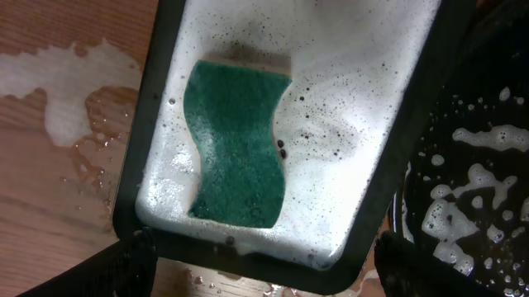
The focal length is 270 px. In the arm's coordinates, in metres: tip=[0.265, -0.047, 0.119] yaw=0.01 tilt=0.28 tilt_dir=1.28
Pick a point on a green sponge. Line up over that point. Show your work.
Green sponge: pixel (232, 96)
Going straight down, the gripper lands at: (252, 169)
Error right in the image ≈ -0.014 m
Error up in the image ≈ 0.051 m
Image right, in the arm's axes = (cos(yaw), sin(yaw)) = (cos(0.01), sin(0.01)) = (1.000, 0.010)
Image up, in the arm's axes = (-sin(yaw), cos(yaw)) = (-0.010, 1.000)
Move = error right × image right + error up × image up = -0.014 × (1.000, 0.010) + 0.051 × (-0.010, 1.000) = (-0.015, 0.051) m
Target = tip + move = (0.265, -0.047) + (-0.015, 0.051) = (0.250, 0.004) m
Length of the move = √((-0.015)² + 0.051²) = 0.053 m
Lined up to begin with (within 0.02 m)? 0.053 ≥ 0.02, so no
